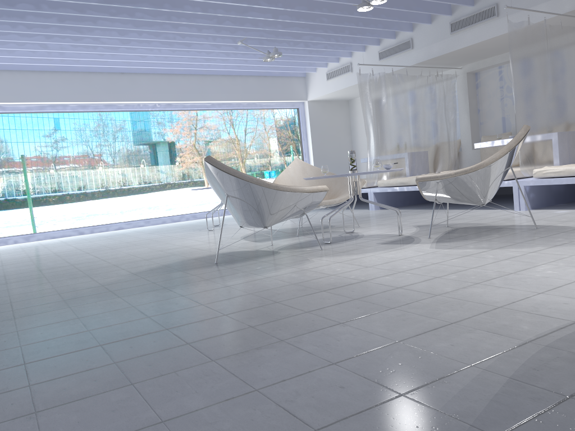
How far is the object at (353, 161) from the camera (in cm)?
414.1
